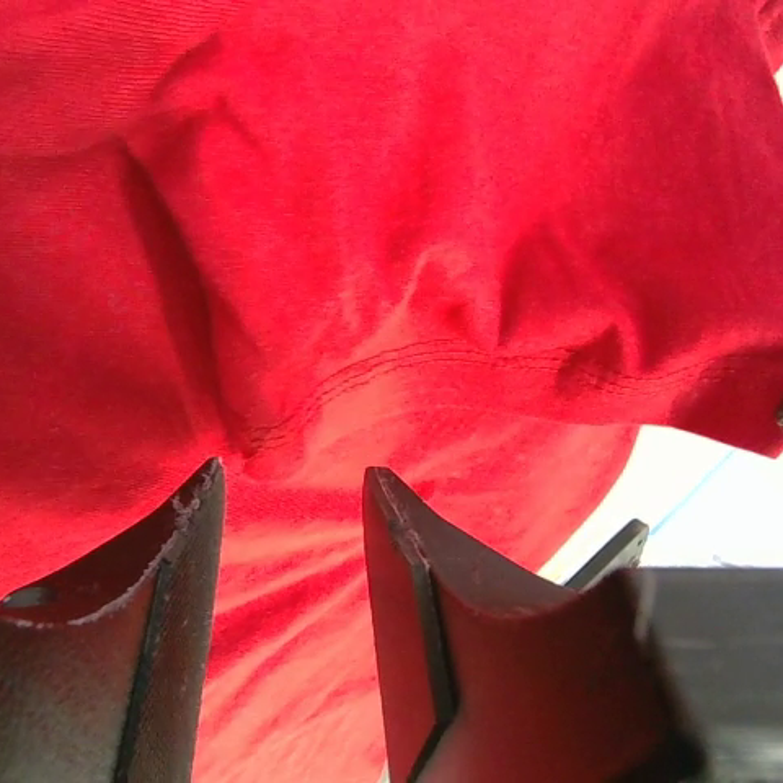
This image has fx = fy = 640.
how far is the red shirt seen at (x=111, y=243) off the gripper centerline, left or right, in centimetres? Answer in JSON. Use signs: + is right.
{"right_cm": -3.3}
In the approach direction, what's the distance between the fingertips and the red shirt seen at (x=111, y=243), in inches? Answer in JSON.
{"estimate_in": 0.5}
